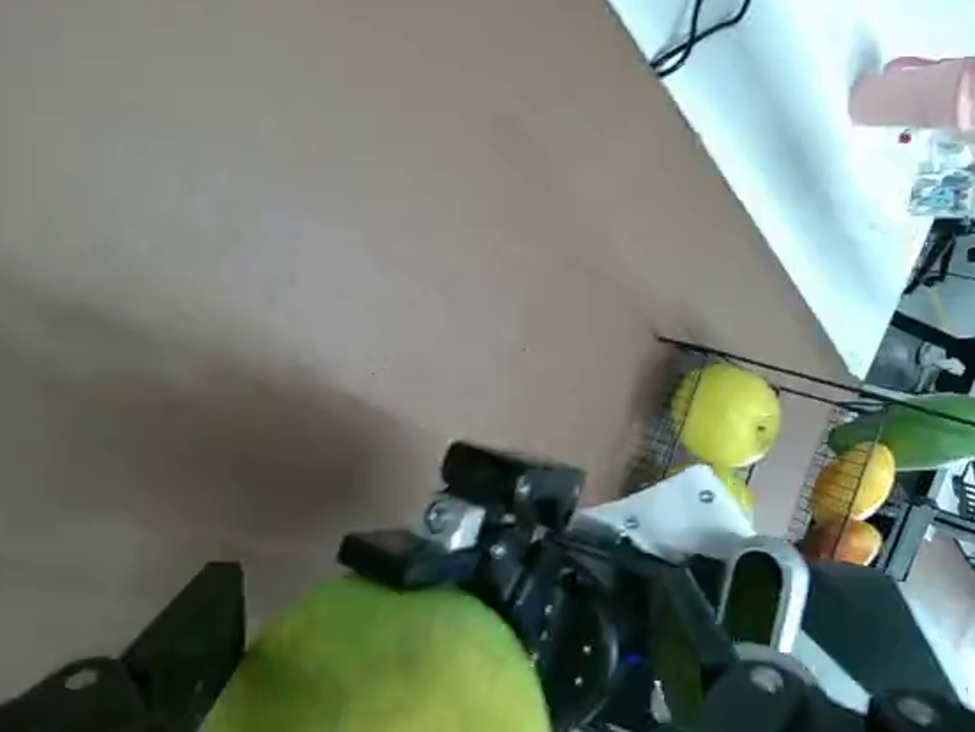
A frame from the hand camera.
Question: distance left right from fingers to the fruit at (391, 678)?
Answer: 1.1 cm to the left

Question: Work out how far the fruit at (391, 678) is from the camera's viewpoint.
Answer: around 13.4 cm

Question: Based on the wrist camera, what up or down move of the end effector aligns it with the fruit at (391, 678)?
Answer: 1.1 cm down

